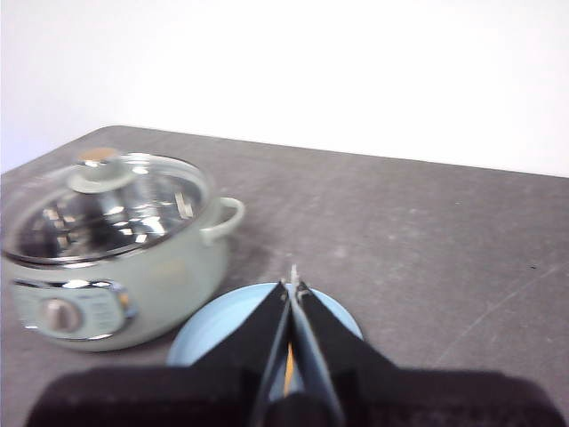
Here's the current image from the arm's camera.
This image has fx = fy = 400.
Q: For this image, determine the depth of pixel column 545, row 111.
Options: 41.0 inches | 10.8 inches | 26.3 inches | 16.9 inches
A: 26.3 inches
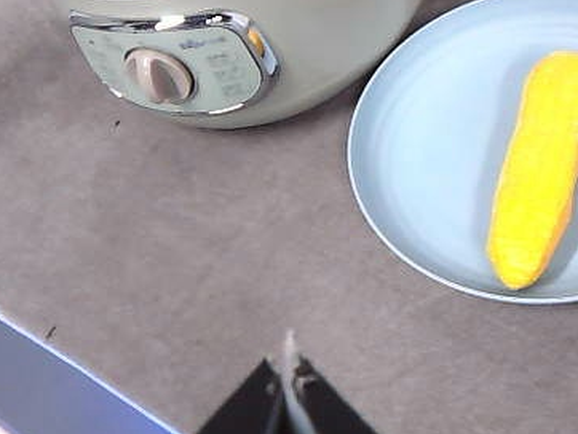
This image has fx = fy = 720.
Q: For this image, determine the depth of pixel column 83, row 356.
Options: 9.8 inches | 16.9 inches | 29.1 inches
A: 16.9 inches
